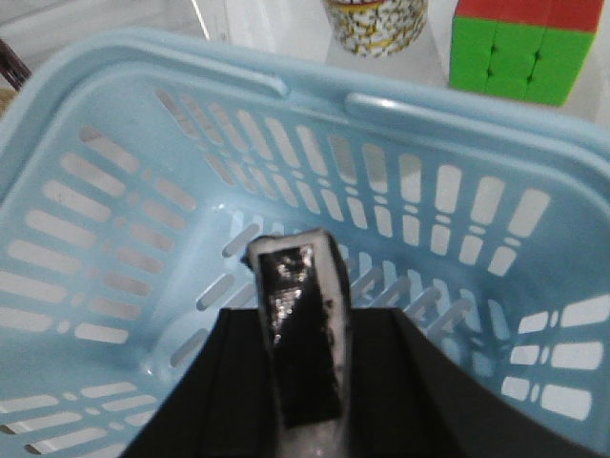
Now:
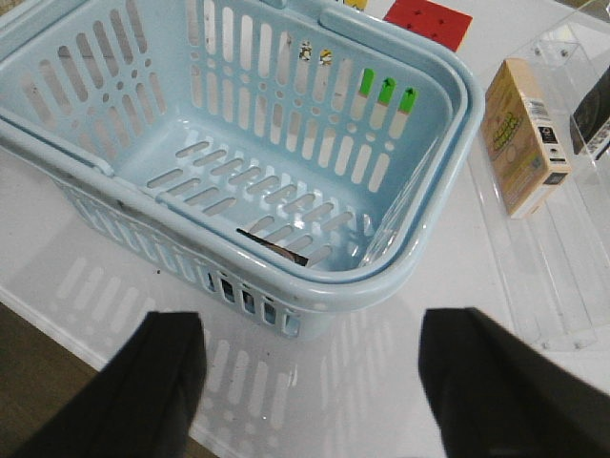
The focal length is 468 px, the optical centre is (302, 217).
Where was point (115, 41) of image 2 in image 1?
[85, 189]
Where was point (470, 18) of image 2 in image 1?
out of view
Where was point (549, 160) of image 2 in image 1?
out of view
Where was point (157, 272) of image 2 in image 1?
hidden
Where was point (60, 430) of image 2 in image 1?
on the gripper
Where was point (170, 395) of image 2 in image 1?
on the gripper
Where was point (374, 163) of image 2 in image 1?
[490, 253]
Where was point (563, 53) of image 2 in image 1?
out of view
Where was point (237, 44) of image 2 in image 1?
[243, 137]
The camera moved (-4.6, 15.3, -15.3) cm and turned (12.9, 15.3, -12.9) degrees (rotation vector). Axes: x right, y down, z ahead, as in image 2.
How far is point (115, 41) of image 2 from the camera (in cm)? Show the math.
Match in image 1: (85, 189)
Lens distortion: small
Without the rotation = (85, 189) rotated by (-12.9, -15.3, 12.9) degrees = (-90, 226)
Shift in x = -90 − 115 = -205 px
Pixels from centre = -90 − 302 = -392 px
Depth = (focal length × move right − pixels from centre × move ahead) ÷ shift = (468 × (-4.6) − (-392) × (-15.3)) ÷ (-205) = (-2152.8 − 5997.6) ÷ (-205) = -8150.4 ÷ (-205) = 39.8 cm
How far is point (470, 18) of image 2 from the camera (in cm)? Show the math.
Match in image 1: out of view, so can't triangulate
Estimated depth ≈ 53.8 cm
